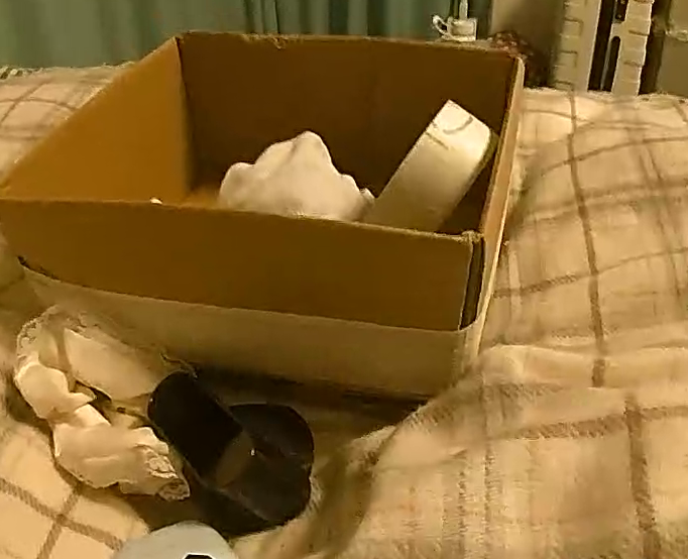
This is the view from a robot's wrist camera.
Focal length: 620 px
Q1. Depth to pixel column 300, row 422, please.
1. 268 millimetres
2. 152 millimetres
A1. 1.

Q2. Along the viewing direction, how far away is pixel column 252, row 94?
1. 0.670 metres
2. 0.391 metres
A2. 2.

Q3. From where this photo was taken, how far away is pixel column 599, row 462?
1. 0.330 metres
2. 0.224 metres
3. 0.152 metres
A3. 3.

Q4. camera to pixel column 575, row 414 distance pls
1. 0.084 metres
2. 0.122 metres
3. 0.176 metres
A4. 3.

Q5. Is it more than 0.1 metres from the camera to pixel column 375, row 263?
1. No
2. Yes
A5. 2.

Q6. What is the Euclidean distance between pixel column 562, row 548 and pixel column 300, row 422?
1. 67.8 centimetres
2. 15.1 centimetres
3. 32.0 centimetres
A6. 2.

